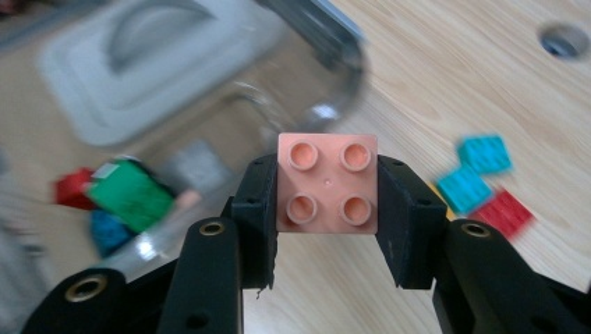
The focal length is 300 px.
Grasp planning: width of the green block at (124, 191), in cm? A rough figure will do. 4 cm
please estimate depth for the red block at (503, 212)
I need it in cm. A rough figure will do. 23 cm
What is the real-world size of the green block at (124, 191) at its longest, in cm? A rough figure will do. 6 cm
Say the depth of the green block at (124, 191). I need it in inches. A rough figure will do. 9 in
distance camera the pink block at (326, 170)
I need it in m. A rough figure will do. 0.11 m
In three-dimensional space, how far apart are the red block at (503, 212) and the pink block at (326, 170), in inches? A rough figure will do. 8 in
